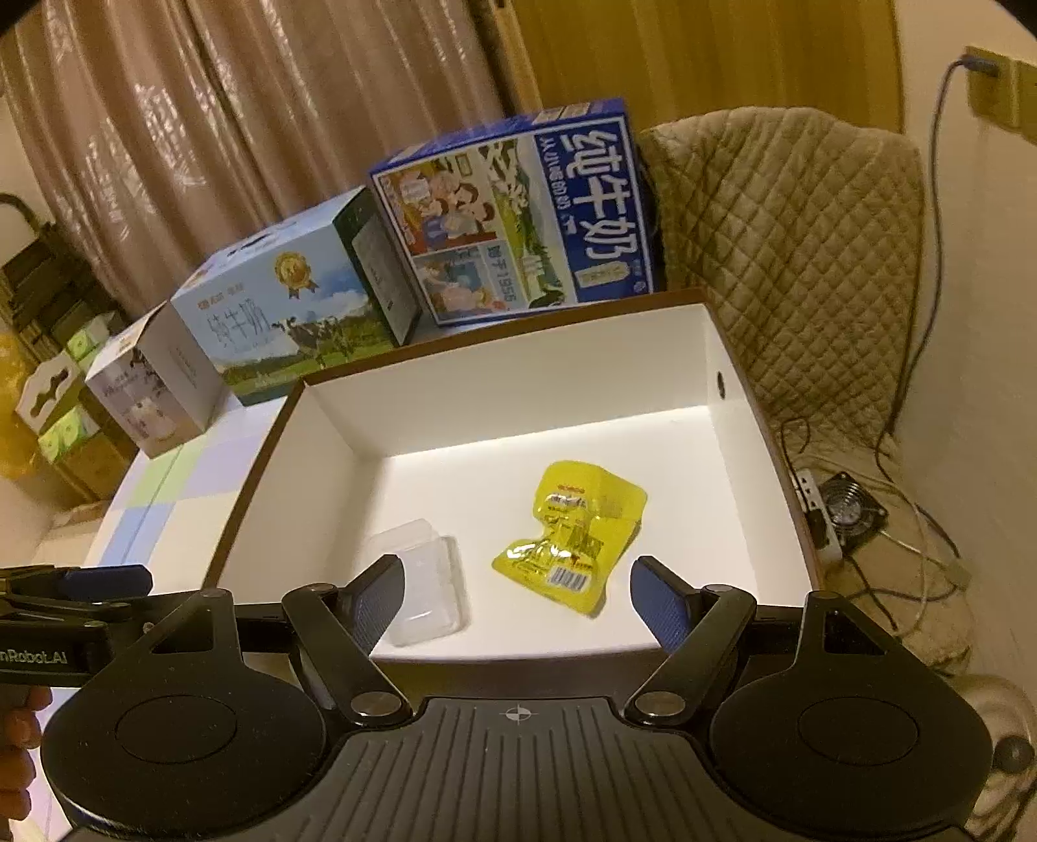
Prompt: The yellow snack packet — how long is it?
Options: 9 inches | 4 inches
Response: 4 inches

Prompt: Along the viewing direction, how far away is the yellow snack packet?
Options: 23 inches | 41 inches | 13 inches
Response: 13 inches

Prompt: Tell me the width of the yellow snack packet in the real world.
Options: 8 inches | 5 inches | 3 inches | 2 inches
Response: 3 inches

